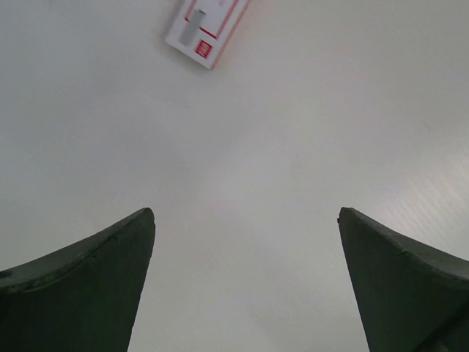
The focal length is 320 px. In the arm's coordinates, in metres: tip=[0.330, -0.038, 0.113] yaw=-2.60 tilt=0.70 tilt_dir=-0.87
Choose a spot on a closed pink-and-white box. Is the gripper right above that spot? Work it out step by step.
Closed pink-and-white box: pixel (207, 29)
Spot straight below the gripper: (265, 175)
Gap right in the picture ≈ -0.040 m
Gap up in the picture ≈ 0.106 m
Picture right, in the arm's axes = (cos(yaw), sin(yaw)) = (cos(-2.60), sin(-2.60)) = (-0.857, -0.516)
Picture up, in the arm's axes = (-sin(yaw), cos(yaw)) = (0.516, -0.857)
Move = gap right * picture right + gap up * picture up = -0.040 * (-0.857, -0.516) + 0.106 * (0.516, -0.857) = (0.089, -0.070) m
Goal = tip + move = (0.330, -0.038) + (0.089, -0.070) = (0.419, -0.108) m
Distance to move = sqrt(0.089^2 + (-0.070)^2) = 0.113 m
Lined up (within 0.02 m)? 0.113 >= 0.02, so no
